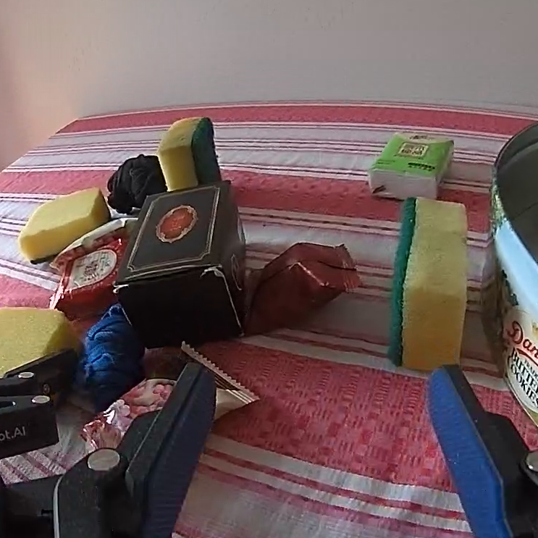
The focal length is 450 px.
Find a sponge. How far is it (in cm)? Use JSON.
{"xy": [429, 285], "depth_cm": 15.8}
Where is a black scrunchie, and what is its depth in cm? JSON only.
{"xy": [135, 181], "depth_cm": 31.0}
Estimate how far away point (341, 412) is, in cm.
18.2
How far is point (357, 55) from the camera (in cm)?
45.4
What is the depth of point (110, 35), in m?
0.53
